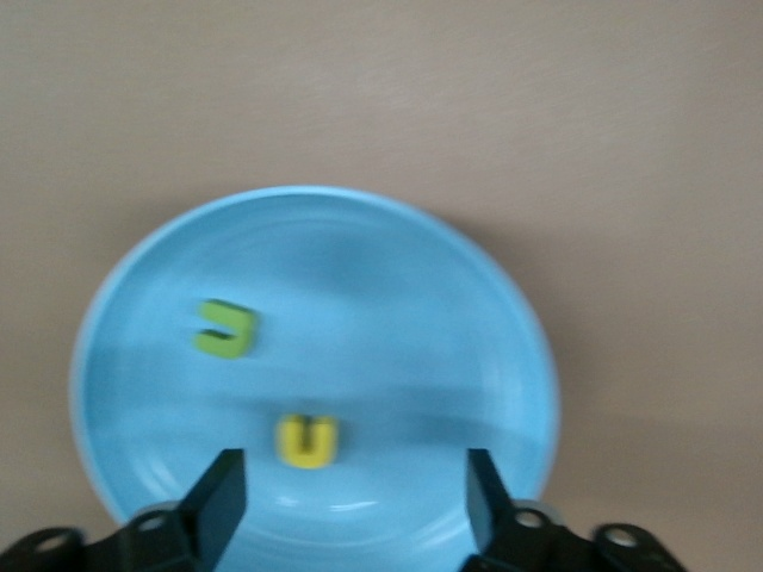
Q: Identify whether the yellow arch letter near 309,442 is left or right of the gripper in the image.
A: Left
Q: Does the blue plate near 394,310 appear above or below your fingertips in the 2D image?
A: Above
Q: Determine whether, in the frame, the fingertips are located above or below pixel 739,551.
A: Above
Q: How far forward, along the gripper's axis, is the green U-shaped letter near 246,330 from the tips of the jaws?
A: 41 mm
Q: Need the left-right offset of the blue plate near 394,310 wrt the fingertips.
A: 14 mm to the right
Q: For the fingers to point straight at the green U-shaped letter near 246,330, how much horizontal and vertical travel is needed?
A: 50 mm to the left / 42 mm up
